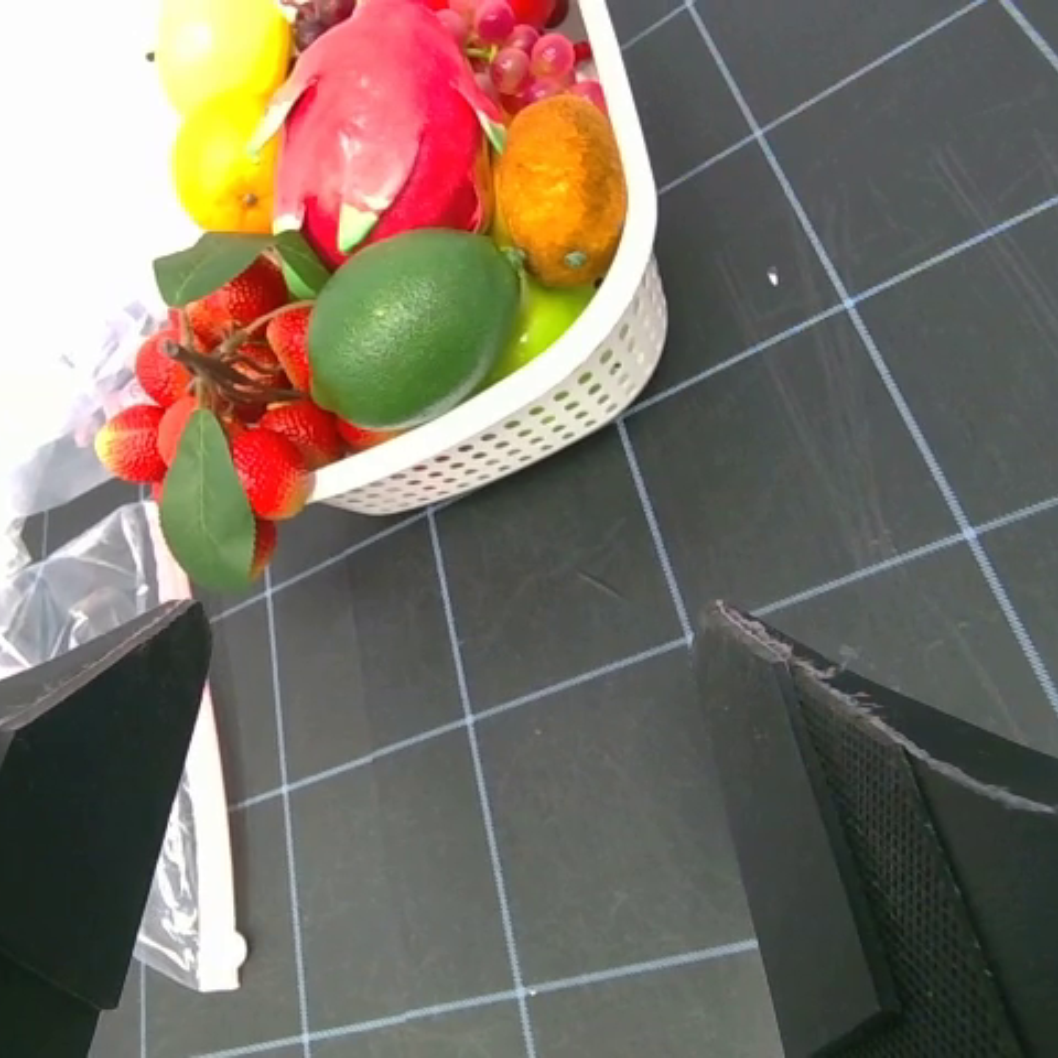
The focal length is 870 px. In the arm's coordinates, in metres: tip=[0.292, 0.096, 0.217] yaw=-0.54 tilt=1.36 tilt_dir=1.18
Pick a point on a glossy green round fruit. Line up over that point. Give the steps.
Glossy green round fruit: at (411, 325)
Where the gripper would land: (779, 783)
Error right in the picture ≈ -0.064 m
Error up in the picture ≈ 0.138 m
Picture right, in the arm's axes = (cos(yaw), sin(yaw)) = (cos(-0.54), sin(-0.54)) = (0.858, -0.514)
Picture up, in the arm's axes = (-sin(yaw), cos(yaw)) = (0.514, 0.858)
Move = error right × picture right + error up × picture up = -0.064 × (0.858, -0.514) + 0.138 × (0.514, 0.858) = (0.016, 0.151) m
New position = tip + move = (0.292, 0.096) + (0.016, 0.151) = (0.308, 0.247) m
Distance to move = √(0.016² + 0.151²) = 0.152 m
Lined up before the move (within 0.02 m)? 0.152 ≥ 0.02, so no
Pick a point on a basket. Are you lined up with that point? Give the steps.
Basket: at (574, 391)
Where the gripper would land: (779, 783)
Error right in the picture ≈ -0.042 m
Error up in the picture ≈ 0.145 m
Picture right, in the arm's axes = (cos(yaw), sin(yaw)) = (cos(-0.54), sin(-0.54)) = (0.858, -0.514)
Picture up, in the arm's axes = (-sin(yaw), cos(yaw)) = (0.514, 0.858)
Move = error right × picture right + error up × picture up = -0.042 × (0.858, -0.514) + 0.145 × (0.514, 0.858) = (0.038, 0.146) m
New position = tip + move = (0.292, 0.096) + (0.038, 0.146) = (0.330, 0.242) m
Distance to move = √(0.038² + 0.146²) = 0.151 m
Lined up (within 0.02 m)? 0.151 ≥ 0.02, so no
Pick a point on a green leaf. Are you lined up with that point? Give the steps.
Green leaf: at (206, 516)
Where the gripper would land: (779, 783)
Error right in the picture ≈ -0.170 m
Error up in the picture ≈ 0.099 m
Picture right, in the arm's axes = (cos(yaw), sin(yaw)) = (cos(-0.54), sin(-0.54)) = (0.858, -0.514)
Picture up, in the arm's axes = (-sin(yaw), cos(yaw)) = (0.514, 0.858)
Move = error right × picture right + error up × picture up = -0.170 × (0.858, -0.514) + 0.099 × (0.514, 0.858) = (-0.095, 0.172) m
New position = tip + move = (0.292, 0.096) + (-0.095, 0.172) = (0.197, 0.268) m
Distance to move = √((-0.095)² + 0.172²) = 0.196 m
Lined up (within 0.02 m)? 0.196 ≥ 0.02, so no
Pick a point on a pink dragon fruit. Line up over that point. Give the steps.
Pink dragon fruit: at (382, 115)
Where the gripper would land: (779, 783)
Error right in the picture ≈ -0.070 m
Error up in the picture ≈ 0.229 m
Picture right, in the arm's axes = (cos(yaw), sin(yaw)) = (cos(-0.54), sin(-0.54)) = (0.858, -0.514)
Picture up, in the arm's axes = (-sin(yaw), cos(yaw)) = (0.514, 0.858)
Move = error right × picture right + error up × picture up = -0.070 × (0.858, -0.514) + 0.229 × (0.514, 0.858) = (0.058, 0.232) m
New position = tip + move = (0.292, 0.096) + (0.058, 0.232) = (0.350, 0.328) m
Distance to move = √(0.058² + 0.232²) = 0.239 m
Lined up before the move (within 0.02 m)? 0.239 ≥ 0.02, so no
